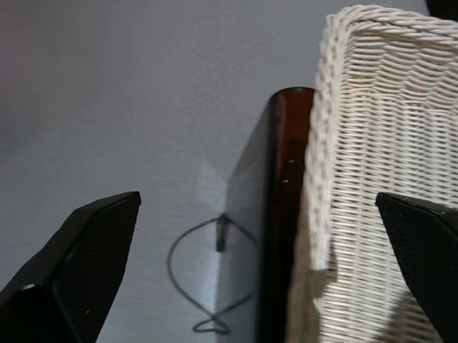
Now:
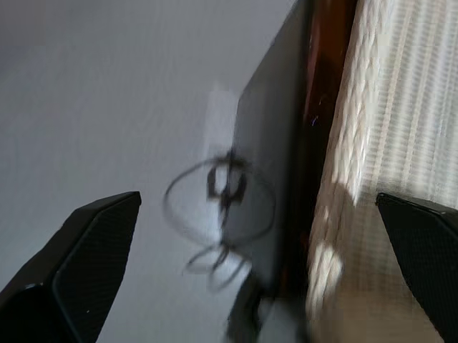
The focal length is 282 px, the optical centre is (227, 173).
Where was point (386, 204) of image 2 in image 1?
on the gripper
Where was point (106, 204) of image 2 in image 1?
on the gripper
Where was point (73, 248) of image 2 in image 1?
on the gripper
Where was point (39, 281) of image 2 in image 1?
on the gripper
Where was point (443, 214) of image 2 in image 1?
on the gripper
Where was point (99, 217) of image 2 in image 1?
on the gripper
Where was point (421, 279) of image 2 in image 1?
on the gripper
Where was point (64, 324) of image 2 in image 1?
on the gripper
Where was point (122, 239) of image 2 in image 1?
on the gripper
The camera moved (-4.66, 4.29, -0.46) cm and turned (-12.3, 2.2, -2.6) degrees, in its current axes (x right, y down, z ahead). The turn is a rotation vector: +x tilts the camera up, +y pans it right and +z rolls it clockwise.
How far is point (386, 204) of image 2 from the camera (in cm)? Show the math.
Match in image 1: it moves with the camera, so can't triangulate
Depth by eye ≈ 10.3 cm
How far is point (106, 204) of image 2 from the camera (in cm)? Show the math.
Match in image 1: it moves with the camera, so can't triangulate
Depth by eye ≈ 8.8 cm
